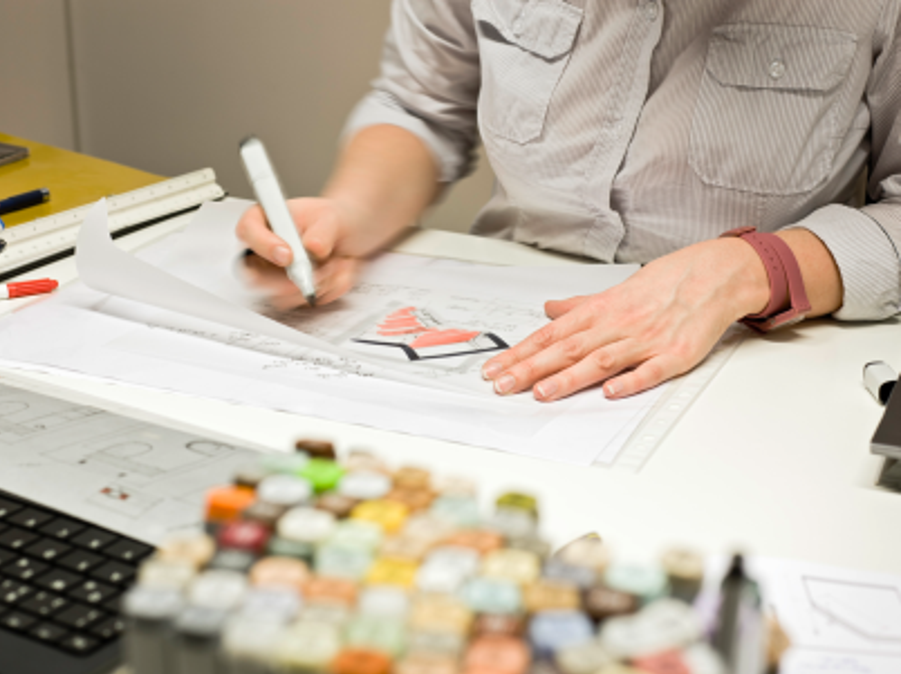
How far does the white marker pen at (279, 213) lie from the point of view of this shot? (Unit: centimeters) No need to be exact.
approx. 119 cm
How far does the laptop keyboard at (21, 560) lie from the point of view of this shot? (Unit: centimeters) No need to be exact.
approx. 81 cm
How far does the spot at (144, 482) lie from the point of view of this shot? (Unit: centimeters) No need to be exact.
approx. 89 cm
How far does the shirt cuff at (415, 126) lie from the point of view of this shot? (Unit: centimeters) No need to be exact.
approx. 142 cm
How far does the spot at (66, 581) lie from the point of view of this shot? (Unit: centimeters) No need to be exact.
approx. 80 cm
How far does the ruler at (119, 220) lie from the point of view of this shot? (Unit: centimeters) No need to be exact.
approx. 132 cm
